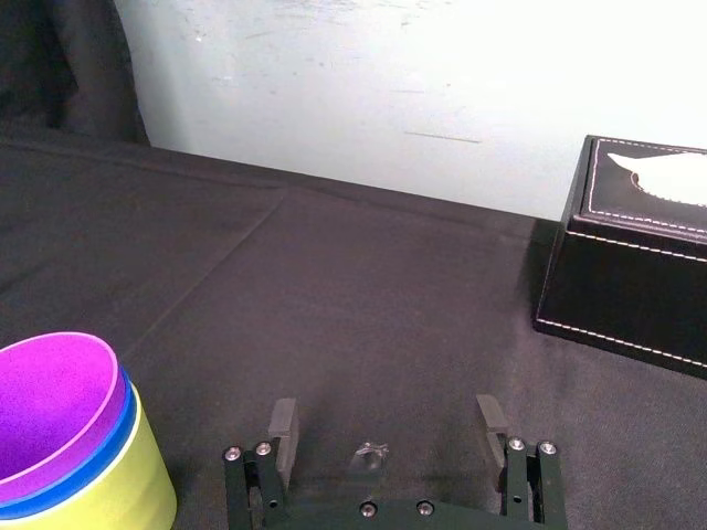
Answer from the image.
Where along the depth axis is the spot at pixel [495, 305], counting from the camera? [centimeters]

32.9

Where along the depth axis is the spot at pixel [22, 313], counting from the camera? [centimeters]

33.8

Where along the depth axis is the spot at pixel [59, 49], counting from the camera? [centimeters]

70.8

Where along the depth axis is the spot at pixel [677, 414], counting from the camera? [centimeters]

25.4

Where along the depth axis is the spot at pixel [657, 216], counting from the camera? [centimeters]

24.4

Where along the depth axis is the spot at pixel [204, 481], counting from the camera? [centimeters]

23.3

